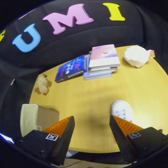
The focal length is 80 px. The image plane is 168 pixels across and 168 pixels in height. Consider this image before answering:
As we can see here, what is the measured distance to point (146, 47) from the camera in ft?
1.672

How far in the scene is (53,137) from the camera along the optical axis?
0.203ft

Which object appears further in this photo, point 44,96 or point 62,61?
point 62,61

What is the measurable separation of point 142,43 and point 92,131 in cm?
98.1

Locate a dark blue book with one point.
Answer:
[70,68]

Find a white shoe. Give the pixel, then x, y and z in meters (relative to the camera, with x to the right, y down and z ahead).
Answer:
(122, 110), at (0.142, 0.115, 0.242)

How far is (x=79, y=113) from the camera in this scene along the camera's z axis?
0.369m

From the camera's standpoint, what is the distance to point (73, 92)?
0.467 meters

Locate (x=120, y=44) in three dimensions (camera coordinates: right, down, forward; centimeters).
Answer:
(34.2, -45.5, 59.1)

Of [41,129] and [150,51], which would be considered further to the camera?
[150,51]

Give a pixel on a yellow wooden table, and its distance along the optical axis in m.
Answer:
[92,98], 0.390 m

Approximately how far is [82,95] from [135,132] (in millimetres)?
373

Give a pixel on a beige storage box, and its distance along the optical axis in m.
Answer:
(37,117), 0.257 m

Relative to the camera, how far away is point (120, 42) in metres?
0.574

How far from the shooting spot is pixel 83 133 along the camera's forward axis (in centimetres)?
29.3

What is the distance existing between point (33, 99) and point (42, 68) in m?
0.461

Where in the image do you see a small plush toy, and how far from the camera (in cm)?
(43, 84), 58.5 cm

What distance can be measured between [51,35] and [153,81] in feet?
2.803

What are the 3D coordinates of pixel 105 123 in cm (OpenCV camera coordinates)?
(9.0, 19.7, 28.6)

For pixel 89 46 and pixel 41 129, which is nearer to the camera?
pixel 41 129

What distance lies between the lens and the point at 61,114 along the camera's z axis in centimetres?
40.8

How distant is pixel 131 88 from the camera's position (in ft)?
1.055
